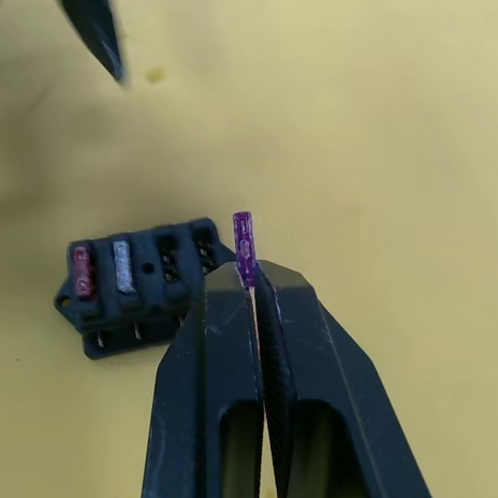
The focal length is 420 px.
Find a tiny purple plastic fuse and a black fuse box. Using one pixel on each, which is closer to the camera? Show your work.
Tiny purple plastic fuse: pixel (243, 219), depth ≈ 12.7 cm
Black fuse box: pixel (130, 287), depth ≈ 15.5 cm
Comparison: 12.7 < 15.5
Answer: tiny purple plastic fuse
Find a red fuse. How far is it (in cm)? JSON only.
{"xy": [83, 265], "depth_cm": 15.6}
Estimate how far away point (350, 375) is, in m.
0.064
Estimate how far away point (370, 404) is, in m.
0.061
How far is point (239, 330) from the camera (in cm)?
6.8
